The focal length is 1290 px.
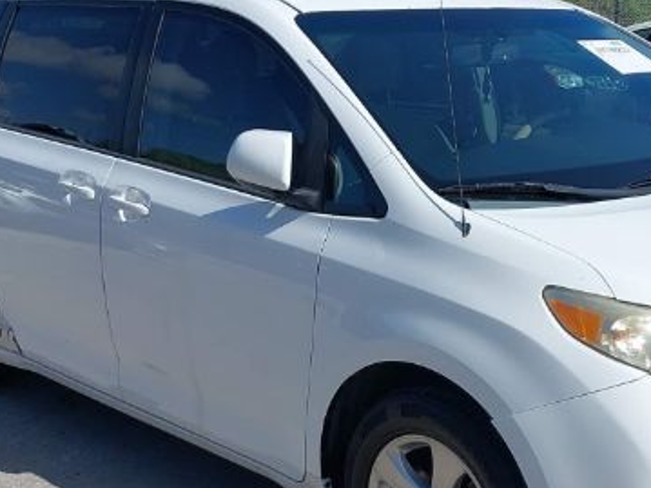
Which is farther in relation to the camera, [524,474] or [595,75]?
[595,75]

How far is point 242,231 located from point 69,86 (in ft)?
4.40

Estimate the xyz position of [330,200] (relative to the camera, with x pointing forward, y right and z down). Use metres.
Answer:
(3.66, 0.02, -0.12)

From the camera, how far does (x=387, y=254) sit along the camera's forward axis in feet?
11.3

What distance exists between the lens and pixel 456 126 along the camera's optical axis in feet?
12.4

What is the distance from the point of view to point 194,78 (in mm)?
4296

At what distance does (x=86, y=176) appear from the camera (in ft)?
15.0

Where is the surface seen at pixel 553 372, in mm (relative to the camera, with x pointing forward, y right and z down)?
(2993, 535, 301)

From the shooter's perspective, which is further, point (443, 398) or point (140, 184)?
point (140, 184)

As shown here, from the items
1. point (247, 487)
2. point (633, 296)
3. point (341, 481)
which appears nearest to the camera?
point (633, 296)

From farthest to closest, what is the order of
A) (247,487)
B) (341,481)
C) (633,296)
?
(247,487)
(341,481)
(633,296)

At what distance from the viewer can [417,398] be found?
10.9 feet

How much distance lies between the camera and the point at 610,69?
4358 millimetres

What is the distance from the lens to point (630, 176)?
371 centimetres

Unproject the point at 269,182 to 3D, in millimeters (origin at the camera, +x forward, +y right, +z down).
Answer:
(3638, -156, -172)

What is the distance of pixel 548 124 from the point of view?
13.0ft

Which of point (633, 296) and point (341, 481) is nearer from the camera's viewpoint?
point (633, 296)

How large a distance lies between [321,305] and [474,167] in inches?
22.7

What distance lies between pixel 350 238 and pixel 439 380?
0.50 m

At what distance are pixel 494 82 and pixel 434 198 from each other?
75 cm

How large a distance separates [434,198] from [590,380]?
737 mm

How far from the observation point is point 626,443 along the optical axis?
114 inches

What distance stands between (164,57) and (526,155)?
4.48ft
